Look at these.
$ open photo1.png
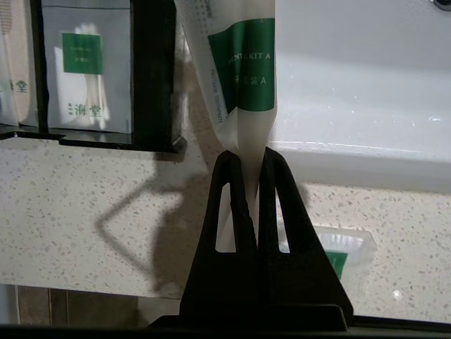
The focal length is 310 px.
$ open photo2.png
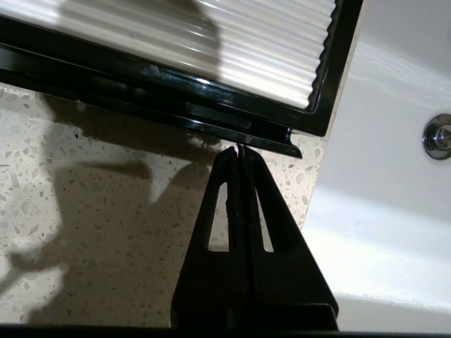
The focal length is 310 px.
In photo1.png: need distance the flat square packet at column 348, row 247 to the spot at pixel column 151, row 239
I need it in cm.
18.3 cm.
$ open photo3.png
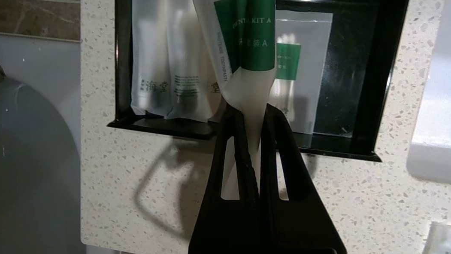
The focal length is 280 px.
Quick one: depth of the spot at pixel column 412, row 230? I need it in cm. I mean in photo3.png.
25.8 cm.
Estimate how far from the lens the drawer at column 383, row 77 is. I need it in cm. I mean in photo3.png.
20.1 cm.
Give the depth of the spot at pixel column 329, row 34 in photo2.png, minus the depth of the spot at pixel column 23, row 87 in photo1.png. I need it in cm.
-11.9 cm.
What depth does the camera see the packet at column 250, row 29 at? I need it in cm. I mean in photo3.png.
10.8 cm.
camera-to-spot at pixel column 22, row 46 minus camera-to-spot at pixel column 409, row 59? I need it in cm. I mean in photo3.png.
30.7 cm.
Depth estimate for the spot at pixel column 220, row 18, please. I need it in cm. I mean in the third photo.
10.9 cm.
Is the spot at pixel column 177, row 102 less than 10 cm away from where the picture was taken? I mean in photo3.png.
No.
